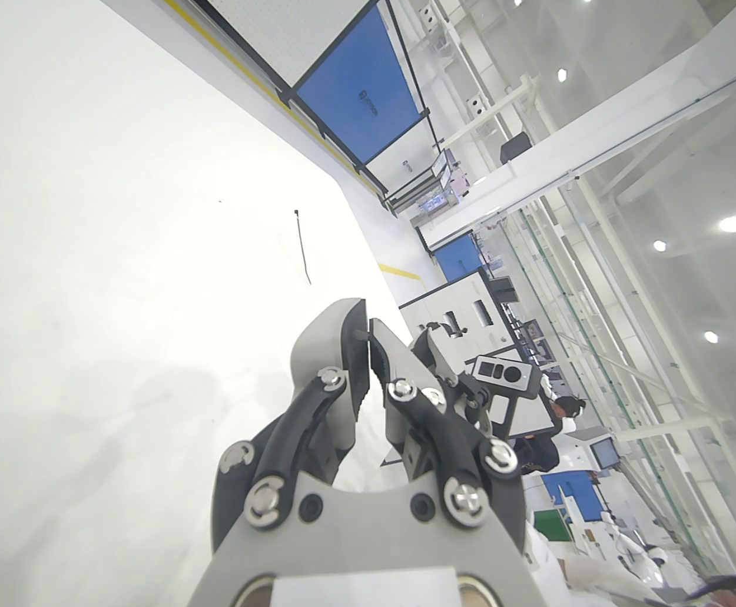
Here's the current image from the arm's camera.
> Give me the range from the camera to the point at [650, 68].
Approx. 2.621 meters
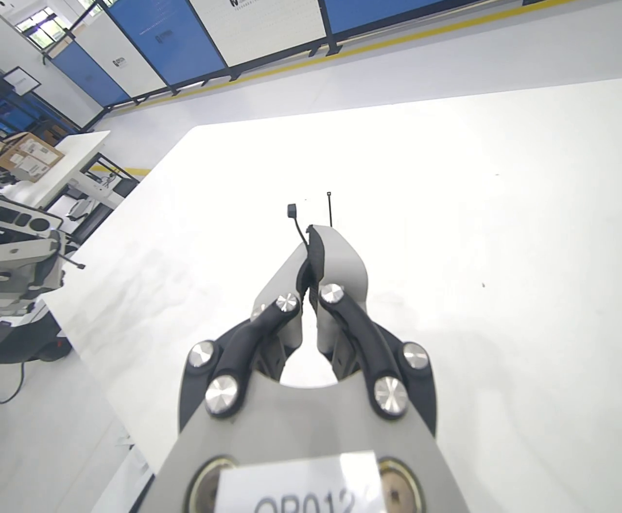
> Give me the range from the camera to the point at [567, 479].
Approx. 0.127 meters
